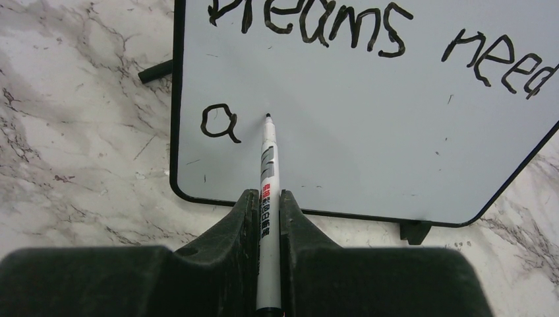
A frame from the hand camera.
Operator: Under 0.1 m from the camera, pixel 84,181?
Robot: No
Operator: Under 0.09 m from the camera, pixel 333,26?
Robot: No
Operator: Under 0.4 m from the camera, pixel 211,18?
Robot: Yes
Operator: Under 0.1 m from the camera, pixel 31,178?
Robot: No
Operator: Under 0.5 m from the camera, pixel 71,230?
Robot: Yes
